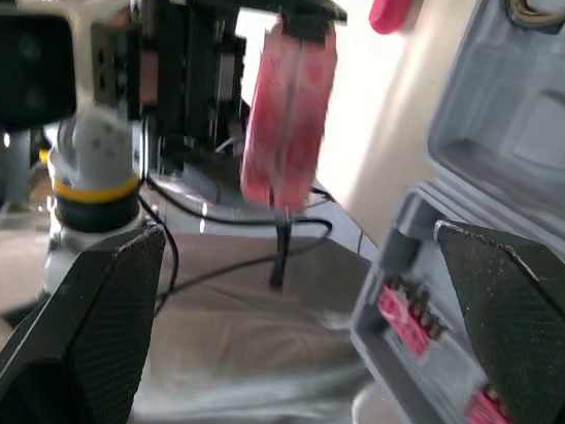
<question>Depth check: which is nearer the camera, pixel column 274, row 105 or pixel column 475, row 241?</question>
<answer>Pixel column 475, row 241</answer>
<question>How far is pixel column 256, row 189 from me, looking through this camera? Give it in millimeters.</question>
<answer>123 mm</answer>
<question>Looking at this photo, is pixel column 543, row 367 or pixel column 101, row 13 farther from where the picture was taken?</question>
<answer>Pixel column 101, row 13</answer>
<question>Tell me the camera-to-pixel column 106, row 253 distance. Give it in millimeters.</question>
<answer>72 mm</answer>
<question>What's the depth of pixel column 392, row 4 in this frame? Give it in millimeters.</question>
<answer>261 mm</answer>
